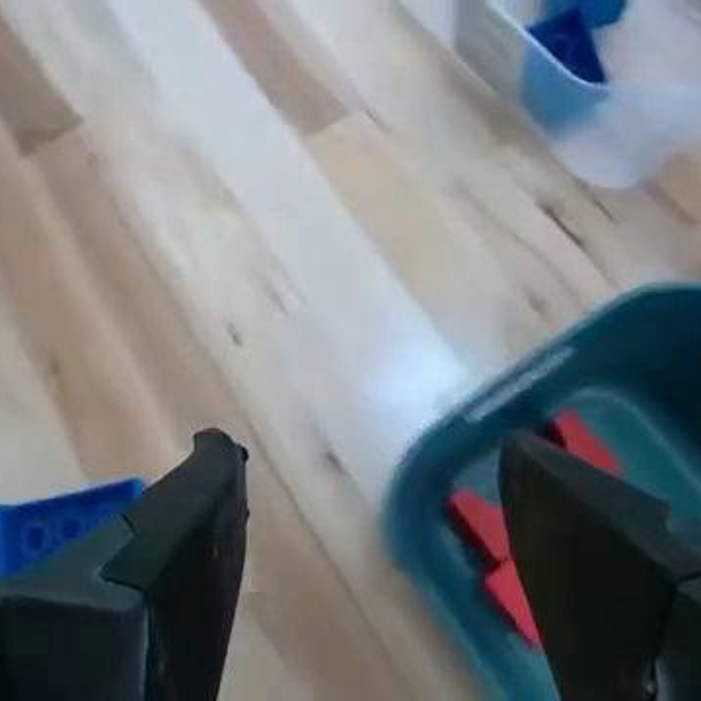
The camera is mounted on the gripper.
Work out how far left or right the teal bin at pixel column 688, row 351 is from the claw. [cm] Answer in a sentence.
With respect to the gripper tips, the lateral displacement of the teal bin at pixel column 688, row 351 is 13.0 centimeters to the right.

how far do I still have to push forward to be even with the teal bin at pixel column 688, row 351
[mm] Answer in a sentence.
The forward distance from the fingertips along the gripper's pointing direction to the teal bin at pixel column 688, row 351 is 125 millimeters.

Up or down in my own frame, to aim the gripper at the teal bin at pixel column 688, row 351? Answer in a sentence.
To aim directly at the teal bin at pixel column 688, row 351, the end effector must shift, in its own frame, down.

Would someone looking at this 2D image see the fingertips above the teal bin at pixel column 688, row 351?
No.

